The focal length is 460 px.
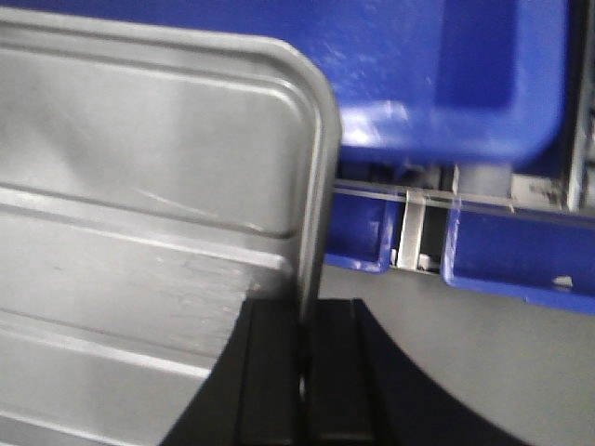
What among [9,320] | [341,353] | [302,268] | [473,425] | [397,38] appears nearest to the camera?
[473,425]

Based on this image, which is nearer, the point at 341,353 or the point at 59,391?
the point at 341,353

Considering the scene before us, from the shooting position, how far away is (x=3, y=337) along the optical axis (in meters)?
0.160

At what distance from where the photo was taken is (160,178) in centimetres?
13.4

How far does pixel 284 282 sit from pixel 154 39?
7.4cm

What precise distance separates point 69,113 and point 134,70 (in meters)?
0.024

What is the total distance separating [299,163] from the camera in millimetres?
125

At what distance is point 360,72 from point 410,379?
0.261 m

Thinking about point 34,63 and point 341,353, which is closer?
point 341,353

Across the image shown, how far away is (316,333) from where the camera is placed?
0.318 ft

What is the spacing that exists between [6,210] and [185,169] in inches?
2.51

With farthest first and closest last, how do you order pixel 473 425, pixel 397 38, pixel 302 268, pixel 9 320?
pixel 397 38 → pixel 9 320 → pixel 302 268 → pixel 473 425

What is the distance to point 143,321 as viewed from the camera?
146mm

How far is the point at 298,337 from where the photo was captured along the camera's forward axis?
9.6cm

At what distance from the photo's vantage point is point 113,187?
13.7 cm

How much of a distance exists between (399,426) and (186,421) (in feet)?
0.103

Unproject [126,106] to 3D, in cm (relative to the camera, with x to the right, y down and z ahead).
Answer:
(-4.9, -2.9, 13.2)

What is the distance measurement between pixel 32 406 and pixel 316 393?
0.139 meters

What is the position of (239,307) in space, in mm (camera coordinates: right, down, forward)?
(-17, 29, 135)

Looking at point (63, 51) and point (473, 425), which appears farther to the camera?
point (63, 51)

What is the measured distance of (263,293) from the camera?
0.425 ft

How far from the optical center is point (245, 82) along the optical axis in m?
0.124

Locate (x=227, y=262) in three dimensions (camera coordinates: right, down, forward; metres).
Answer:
(-0.020, 0.016, 0.134)
